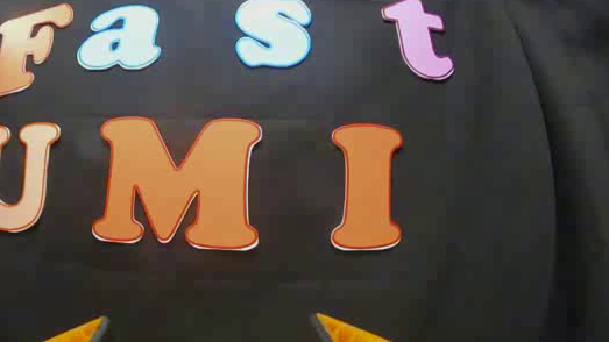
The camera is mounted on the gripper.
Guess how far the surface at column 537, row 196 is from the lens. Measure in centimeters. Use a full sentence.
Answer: Measured from the camera, the surface at column 537, row 196 is 82.3 cm away.
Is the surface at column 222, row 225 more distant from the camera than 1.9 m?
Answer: No
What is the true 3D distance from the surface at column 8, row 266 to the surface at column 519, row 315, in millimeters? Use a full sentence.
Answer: The segment joining the surface at column 8, row 266 and the surface at column 519, row 315 has a length of 1286 mm.
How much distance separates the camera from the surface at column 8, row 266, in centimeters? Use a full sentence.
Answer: Along the camera's viewing axis, the surface at column 8, row 266 is 72.0 cm out.
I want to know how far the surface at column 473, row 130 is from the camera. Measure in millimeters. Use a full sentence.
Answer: The surface at column 473, row 130 is at a depth of 839 mm.
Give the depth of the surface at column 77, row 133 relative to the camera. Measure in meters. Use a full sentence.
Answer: The estimated depth of the surface at column 77, row 133 from the camera is 0.792 m.
